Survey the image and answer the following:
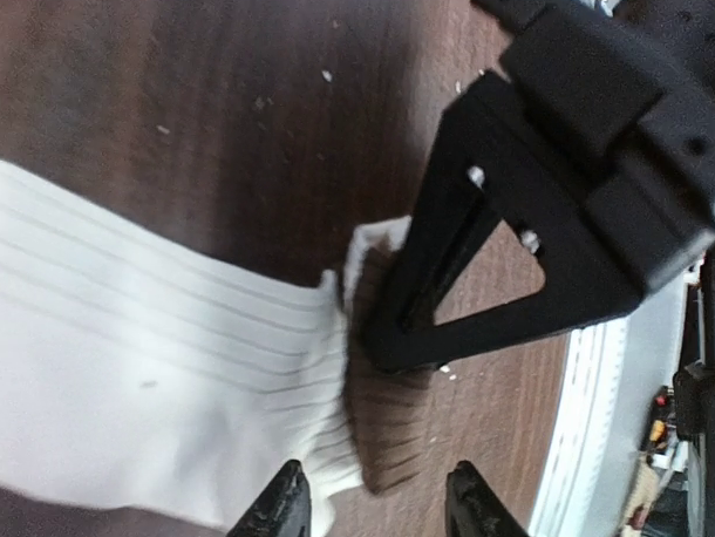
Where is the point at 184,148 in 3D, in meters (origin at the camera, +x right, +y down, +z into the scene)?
(-0.047, -0.033, 0.098)

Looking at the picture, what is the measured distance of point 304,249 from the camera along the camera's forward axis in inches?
4.75

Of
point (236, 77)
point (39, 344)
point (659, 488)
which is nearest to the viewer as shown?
point (39, 344)

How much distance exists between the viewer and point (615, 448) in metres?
0.33

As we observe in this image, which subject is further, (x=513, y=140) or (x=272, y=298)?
(x=272, y=298)

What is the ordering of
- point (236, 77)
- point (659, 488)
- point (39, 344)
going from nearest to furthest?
point (39, 344) < point (236, 77) < point (659, 488)

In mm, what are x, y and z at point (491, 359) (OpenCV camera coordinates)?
(65, 44, 180)

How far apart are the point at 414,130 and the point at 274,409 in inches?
4.42

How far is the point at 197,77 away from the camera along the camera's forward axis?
0.10 meters

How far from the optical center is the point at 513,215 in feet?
0.27

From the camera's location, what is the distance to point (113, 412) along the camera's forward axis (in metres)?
0.09

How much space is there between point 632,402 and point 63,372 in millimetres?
481

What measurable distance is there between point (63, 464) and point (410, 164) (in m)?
0.15

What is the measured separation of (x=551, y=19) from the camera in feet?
0.19

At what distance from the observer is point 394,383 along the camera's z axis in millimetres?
123

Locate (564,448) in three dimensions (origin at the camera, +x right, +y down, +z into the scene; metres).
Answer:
(0.153, 0.134, 0.244)

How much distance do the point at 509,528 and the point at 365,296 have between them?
85 mm

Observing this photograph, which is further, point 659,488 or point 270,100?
point 659,488

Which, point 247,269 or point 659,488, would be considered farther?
point 659,488

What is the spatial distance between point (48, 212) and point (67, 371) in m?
0.04

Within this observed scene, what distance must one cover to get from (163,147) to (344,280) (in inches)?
2.75

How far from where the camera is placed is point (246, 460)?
0.11 metres

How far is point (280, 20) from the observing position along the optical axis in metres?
0.11
